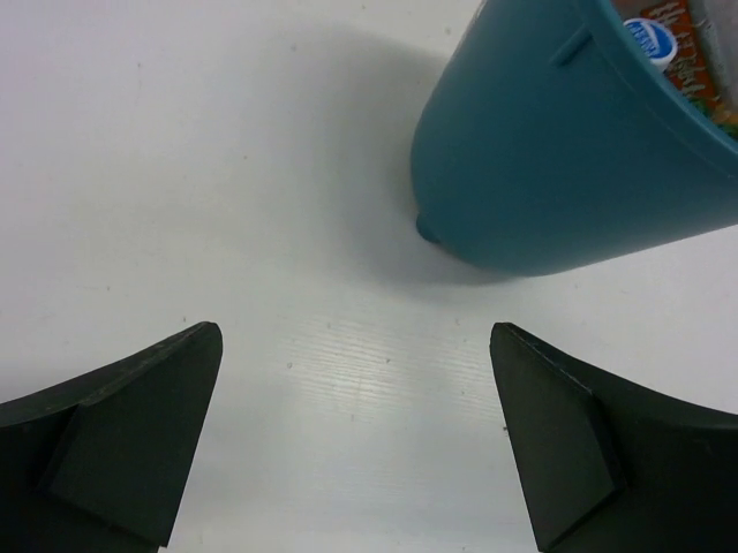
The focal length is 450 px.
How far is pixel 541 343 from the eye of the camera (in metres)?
0.118

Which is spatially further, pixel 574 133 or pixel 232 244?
pixel 232 244

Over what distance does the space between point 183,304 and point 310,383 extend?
0.395ft

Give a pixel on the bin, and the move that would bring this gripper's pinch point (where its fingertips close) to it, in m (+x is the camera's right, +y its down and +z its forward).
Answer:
[554, 150], offset (0.096, -0.082, 0.072)

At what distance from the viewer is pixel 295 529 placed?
345 millimetres

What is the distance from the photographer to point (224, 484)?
0.338 m

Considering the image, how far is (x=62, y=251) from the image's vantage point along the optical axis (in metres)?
0.345

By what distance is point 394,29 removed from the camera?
0.484 meters

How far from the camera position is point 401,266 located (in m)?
0.421

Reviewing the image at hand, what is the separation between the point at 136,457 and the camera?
0.320 ft

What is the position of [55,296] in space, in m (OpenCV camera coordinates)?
(-0.239, 0.010, 0.336)

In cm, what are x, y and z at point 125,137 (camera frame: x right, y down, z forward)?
(-21.0, -12.3, 37.9)

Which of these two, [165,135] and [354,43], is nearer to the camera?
[165,135]

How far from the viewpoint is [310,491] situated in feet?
1.162

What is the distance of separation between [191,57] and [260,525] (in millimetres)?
408

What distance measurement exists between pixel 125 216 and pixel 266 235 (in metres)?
0.114

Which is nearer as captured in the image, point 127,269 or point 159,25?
point 127,269

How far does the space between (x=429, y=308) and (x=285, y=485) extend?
194mm
